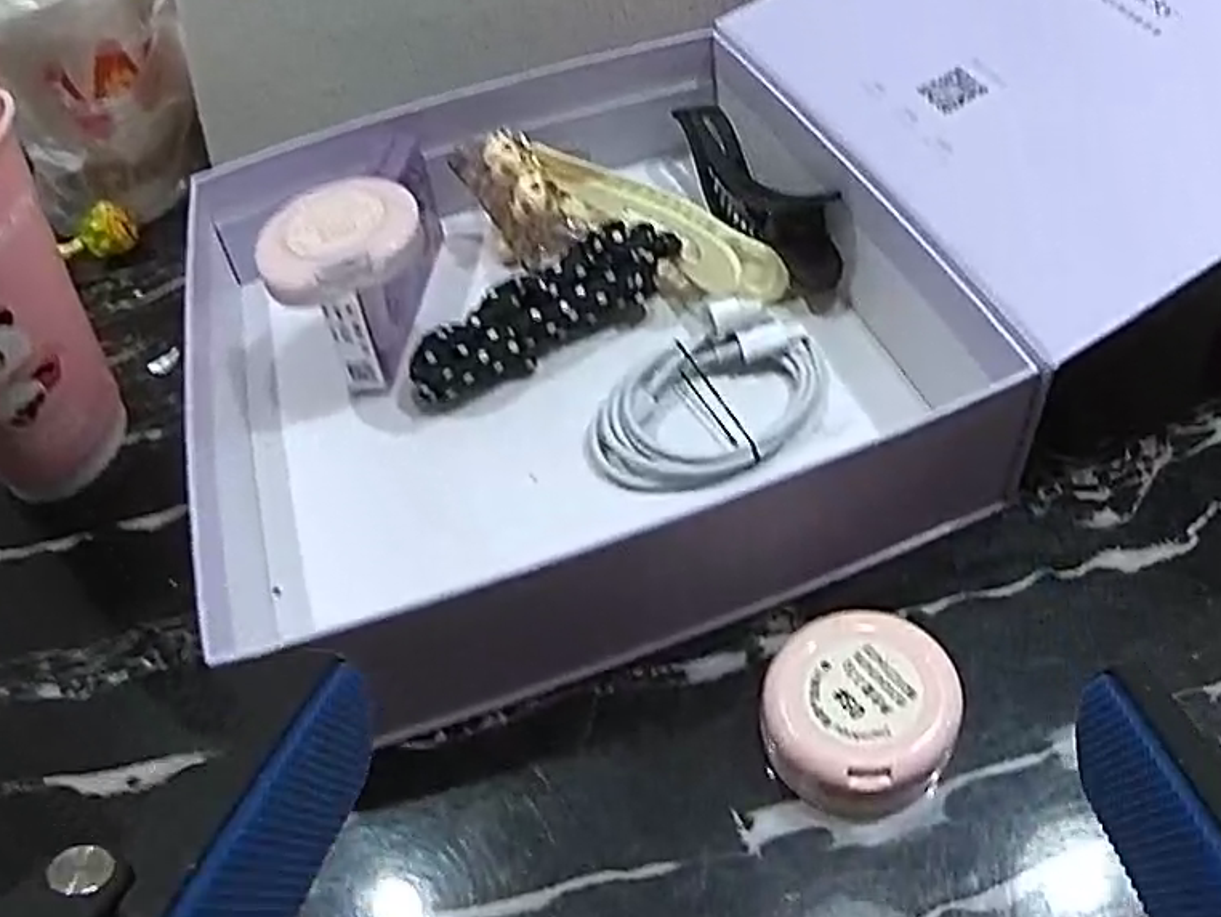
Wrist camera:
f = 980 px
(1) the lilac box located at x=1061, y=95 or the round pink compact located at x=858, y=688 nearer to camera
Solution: round pink compact
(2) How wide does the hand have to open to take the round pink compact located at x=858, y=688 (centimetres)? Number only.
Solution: 4.8
